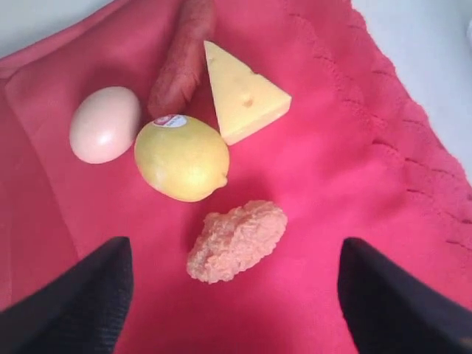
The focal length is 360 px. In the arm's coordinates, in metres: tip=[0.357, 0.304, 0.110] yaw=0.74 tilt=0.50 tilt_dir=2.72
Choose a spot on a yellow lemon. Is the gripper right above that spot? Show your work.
Yellow lemon: pixel (181, 154)
Going straight down, the gripper lands at: (269, 234)
Offset right in the picture: about -0.049 m
Offset up in the picture: about 0.046 m
Picture right, in the arm's axes = (cos(yaw), sin(yaw)) = (cos(0.74), sin(0.74)) = (0.738, 0.674)
Picture up, in the arm's axes = (-sin(yaw), cos(yaw)) = (-0.674, 0.738)
Move = offset right * picture right + offset up * picture up = -0.049 * (0.738, 0.674) + 0.046 * (-0.674, 0.738) = (-0.067, 0.001) m
Goal = tip + move = (0.357, 0.304) + (-0.067, 0.001) = (0.290, 0.305) m
Length of the move = sqrt((-0.067)^2 + 0.001^2) = 0.067 m
Lined up (within 0.02 m)? 0.067 >= 0.02, so no
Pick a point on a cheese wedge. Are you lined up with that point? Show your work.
Cheese wedge: pixel (249, 102)
Going straight down, the gripper lands at: (269, 234)
Offset right in the picture: about -0.013 m
Offset up in the picture: about 0.081 m
Picture right, in the arm's axes = (cos(yaw), sin(yaw)) = (cos(0.74), sin(0.74)) = (0.738, 0.674)
Picture up, in the arm's axes = (-sin(yaw), cos(yaw)) = (-0.674, 0.738)
Move = offset right * picture right + offset up * picture up = -0.013 * (0.738, 0.674) + 0.081 * (-0.674, 0.738) = (-0.064, 0.051) m
Goal = tip + move = (0.357, 0.304) + (-0.064, 0.051) = (0.293, 0.355) m
Length of the move = sqrt((-0.064)^2 + 0.051^2) = 0.082 m
Lined up (within 0.02 m)? 0.082 >= 0.02, so no
